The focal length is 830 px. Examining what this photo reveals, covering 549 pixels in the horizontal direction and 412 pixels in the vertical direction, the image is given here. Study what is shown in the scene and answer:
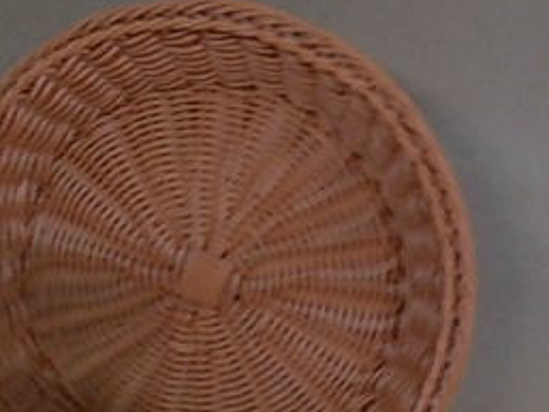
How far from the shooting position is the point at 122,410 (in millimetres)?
481

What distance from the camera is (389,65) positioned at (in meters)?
0.48

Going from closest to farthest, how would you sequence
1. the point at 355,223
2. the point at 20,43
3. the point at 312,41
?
the point at 312,41, the point at 355,223, the point at 20,43

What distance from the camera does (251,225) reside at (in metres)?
0.47

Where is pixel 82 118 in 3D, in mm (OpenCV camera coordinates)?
(-107, -48, 476)

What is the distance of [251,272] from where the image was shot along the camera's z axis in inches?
18.67

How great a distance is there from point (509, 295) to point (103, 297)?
234 millimetres

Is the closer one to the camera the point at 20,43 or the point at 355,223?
the point at 355,223

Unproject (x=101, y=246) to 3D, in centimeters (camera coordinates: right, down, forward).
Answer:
(-9.9, 2.4, 48.4)

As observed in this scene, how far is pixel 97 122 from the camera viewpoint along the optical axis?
48.0 cm

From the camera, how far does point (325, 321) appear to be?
0.47m

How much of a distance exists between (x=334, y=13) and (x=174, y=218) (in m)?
0.15

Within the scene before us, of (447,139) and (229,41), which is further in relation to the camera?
(447,139)

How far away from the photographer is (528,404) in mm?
464

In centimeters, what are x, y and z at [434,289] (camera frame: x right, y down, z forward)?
(8.4, 4.4, 42.9)

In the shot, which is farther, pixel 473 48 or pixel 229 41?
pixel 473 48

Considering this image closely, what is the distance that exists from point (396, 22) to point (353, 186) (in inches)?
3.80

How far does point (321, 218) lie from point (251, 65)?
9.1cm

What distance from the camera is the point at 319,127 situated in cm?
46.4

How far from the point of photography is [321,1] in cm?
48.3

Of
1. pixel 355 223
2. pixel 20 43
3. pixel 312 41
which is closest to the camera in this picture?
pixel 312 41

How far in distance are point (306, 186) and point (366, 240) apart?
0.04 metres

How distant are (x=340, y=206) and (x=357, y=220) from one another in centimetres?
1.3
